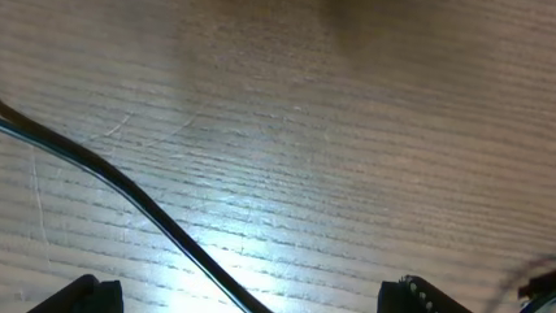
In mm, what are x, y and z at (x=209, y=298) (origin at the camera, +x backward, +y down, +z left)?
(-186, 63, 30)

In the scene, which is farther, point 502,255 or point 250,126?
point 502,255

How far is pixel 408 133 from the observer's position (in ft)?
0.566

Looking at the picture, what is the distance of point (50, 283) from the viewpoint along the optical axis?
6.94 inches

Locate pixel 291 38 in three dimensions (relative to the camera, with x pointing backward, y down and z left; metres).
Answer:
(-0.158, -0.044, -0.005)

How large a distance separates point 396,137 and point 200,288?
0.346 ft

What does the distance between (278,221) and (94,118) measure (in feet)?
0.278

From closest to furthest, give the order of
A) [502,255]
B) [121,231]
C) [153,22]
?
[153,22] < [121,231] < [502,255]

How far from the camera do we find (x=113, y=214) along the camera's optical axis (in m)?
0.170

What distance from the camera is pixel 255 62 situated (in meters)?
0.159

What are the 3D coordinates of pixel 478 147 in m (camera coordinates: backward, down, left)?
(-0.177, -0.004, -0.082)

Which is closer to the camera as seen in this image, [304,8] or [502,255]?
[304,8]

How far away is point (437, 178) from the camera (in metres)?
0.180

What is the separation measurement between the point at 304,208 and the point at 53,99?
0.108 metres

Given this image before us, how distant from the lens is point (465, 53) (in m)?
0.166

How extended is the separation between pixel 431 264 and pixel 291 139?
3.39 inches

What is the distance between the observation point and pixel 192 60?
0.513 ft

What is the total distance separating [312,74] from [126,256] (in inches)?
4.24

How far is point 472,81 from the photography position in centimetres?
16.9

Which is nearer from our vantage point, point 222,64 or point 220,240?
point 222,64

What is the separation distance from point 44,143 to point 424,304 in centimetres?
14.3

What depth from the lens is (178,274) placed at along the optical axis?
18.1 centimetres

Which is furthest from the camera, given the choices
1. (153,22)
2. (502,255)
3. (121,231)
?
(502,255)
